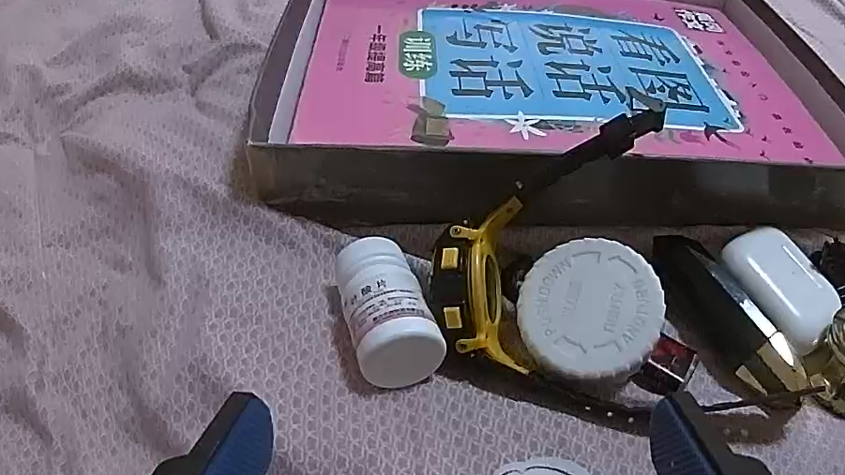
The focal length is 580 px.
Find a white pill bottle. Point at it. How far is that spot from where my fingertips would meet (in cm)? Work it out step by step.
Where the fingertips would meet: pixel (465, 394), depth ≈ 13.1 cm
White pill bottle: pixel (396, 335), depth ≈ 16.6 cm
Forward = object depth - fingertip depth = 16.6 - 13.1 = 3.5 cm
Right of the fingertips ≈ -2.0 cm
Down from the fingertips ≈ -0.8 cm
Distance = √(forward² + right² + down²) = √(3.5² + (-2.0)² + (-0.8)²) = 4.1 cm
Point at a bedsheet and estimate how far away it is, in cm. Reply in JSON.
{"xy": [5, 268], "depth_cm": 17.8}
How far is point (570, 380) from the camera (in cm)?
17.9
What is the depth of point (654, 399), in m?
0.185
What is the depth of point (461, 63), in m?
0.291
